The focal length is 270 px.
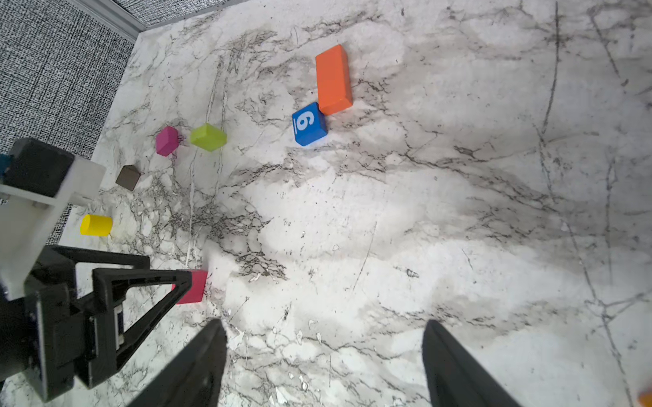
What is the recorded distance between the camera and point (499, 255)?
174 millimetres

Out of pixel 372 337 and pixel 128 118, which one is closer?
pixel 372 337

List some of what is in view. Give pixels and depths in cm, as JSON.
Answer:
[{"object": "orange brick", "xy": [334, 79], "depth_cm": 25.0}, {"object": "blue numbered cube", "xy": [309, 123], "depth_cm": 25.4}]

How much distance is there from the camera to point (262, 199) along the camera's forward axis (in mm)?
285

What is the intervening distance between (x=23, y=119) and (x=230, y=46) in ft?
1.521

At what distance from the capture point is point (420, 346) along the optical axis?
0.616 feet

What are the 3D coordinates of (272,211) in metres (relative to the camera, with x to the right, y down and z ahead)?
(-0.054, 0.006, 0.274)

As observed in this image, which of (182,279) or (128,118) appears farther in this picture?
(128,118)

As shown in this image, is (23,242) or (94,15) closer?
(23,242)

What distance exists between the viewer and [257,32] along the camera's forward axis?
1.140ft

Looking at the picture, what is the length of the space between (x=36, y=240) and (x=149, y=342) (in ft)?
0.674

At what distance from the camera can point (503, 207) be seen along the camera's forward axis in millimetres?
177

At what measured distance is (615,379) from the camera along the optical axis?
0.467 ft

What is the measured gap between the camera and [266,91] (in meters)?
0.316

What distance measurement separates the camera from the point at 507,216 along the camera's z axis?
0.576 ft

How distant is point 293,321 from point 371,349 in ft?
0.232

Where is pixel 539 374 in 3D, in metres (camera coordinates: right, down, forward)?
(0.118, 0.088, 0.156)

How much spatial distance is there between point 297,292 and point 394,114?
0.553 ft
